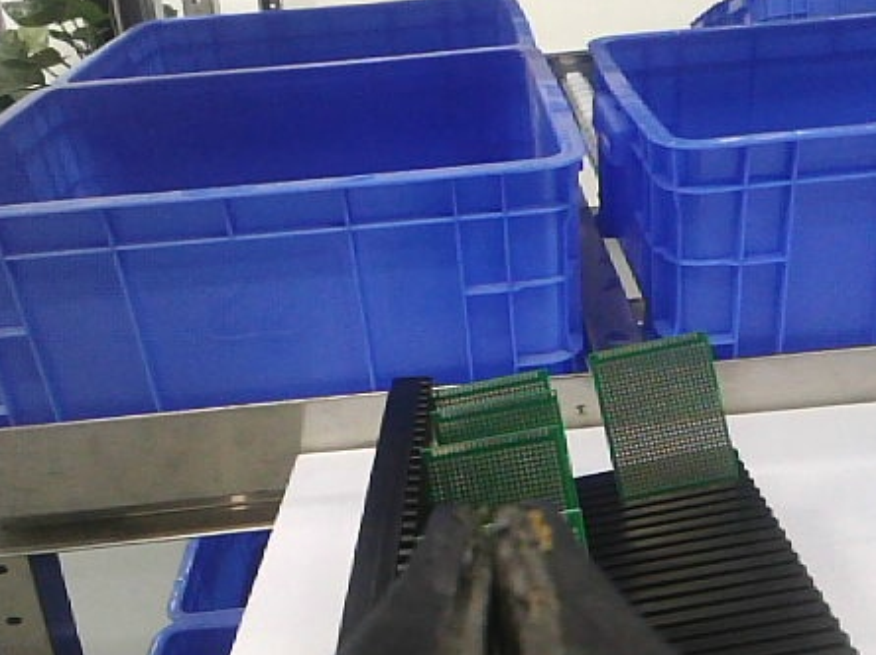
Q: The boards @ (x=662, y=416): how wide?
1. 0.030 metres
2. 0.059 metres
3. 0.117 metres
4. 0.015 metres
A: 2. 0.059 metres
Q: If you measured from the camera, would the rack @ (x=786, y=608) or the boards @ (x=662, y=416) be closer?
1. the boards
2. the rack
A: 2. the rack
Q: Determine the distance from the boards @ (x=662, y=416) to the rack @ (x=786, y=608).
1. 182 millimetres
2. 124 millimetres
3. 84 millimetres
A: 2. 124 millimetres
